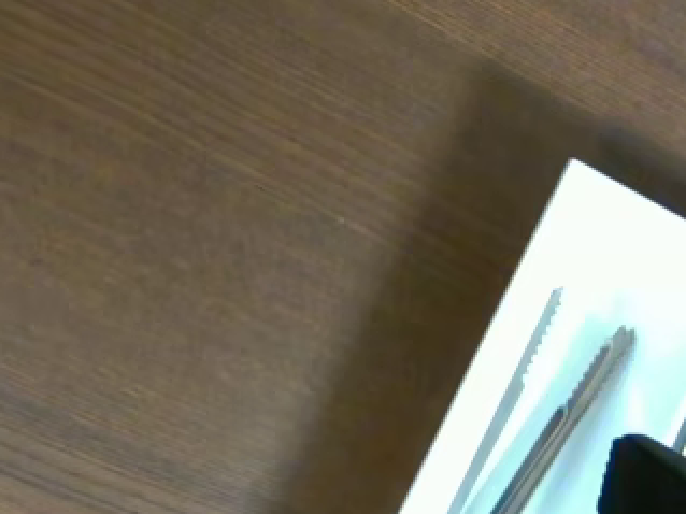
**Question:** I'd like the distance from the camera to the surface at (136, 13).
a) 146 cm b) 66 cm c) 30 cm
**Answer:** c

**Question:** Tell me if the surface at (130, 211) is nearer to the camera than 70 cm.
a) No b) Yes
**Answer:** b

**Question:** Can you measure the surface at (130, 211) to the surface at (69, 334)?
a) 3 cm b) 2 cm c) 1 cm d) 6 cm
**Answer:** d

